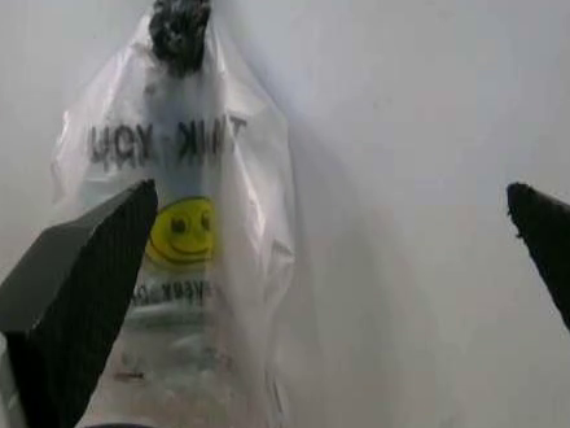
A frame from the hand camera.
The straight-line distance between the spot at [507, 44] and the bag @ [180, 249] is 422 millimetres.
The straight-line distance between the spot at [494, 280] and the spot at [473, 201] is 81 millimetres.
The straight-line distance between the spot at [144, 95] and the spot at [518, 25] is 436 millimetres.
The straight-line distance between the spot at [378, 349] and the spot at [192, 374] is 233 millimetres.
Seen from the camera, the spot at [473, 201] lies at a depth of 509 millimetres.
Along the camera's viewing axis, the bag @ [180, 249] is 500 millimetres out.
